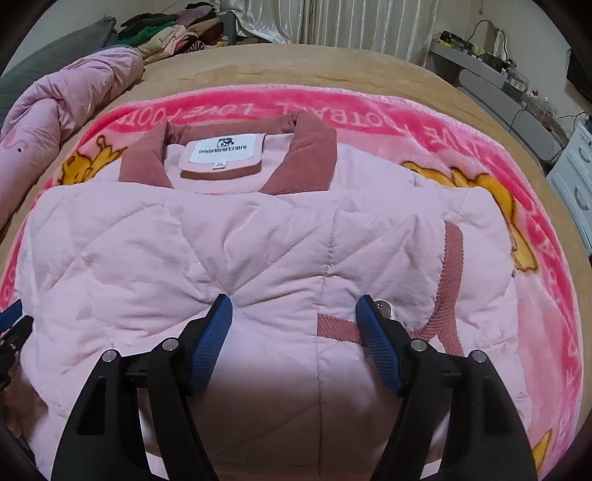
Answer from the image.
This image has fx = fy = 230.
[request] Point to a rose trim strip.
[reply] (336, 327)
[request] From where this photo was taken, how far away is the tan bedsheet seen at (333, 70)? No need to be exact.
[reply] 51 centimetres.
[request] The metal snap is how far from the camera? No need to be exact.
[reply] 10 centimetres.
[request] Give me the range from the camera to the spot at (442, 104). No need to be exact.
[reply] 44 centimetres.
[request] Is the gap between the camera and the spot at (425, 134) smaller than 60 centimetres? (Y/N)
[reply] Y.
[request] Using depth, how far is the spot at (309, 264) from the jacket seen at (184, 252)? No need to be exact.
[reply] 6 centimetres.
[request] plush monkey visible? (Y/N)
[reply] N.
